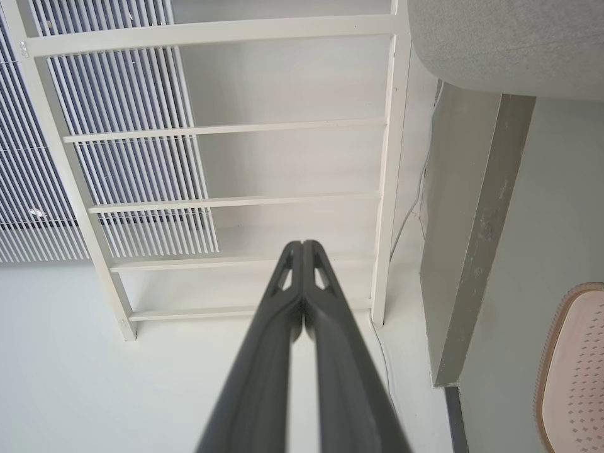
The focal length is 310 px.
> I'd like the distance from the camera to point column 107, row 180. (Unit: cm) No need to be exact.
81 cm
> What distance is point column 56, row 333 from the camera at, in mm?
924 mm
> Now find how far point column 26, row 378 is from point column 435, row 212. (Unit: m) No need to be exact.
1.28 m
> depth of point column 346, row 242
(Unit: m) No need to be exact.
1.00 m
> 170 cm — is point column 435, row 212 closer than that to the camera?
yes
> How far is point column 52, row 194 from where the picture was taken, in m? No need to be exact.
0.87 m
